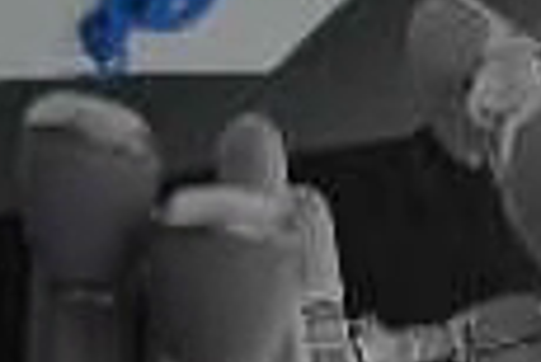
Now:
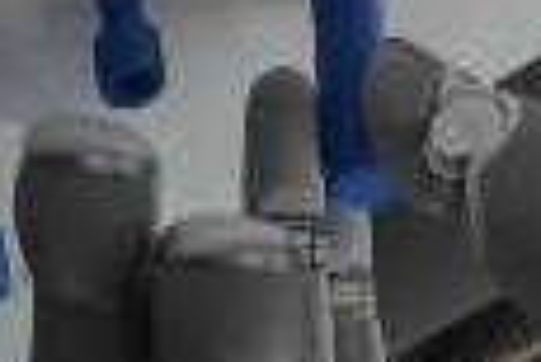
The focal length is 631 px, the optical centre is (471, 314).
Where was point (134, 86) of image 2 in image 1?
out of view
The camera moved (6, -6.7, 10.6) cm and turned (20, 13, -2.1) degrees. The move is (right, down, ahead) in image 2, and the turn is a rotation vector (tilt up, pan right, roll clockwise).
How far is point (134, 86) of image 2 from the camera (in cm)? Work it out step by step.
Same point in image 1: out of view, so can't triangulate
Estimated depth ≈ 10.7 cm
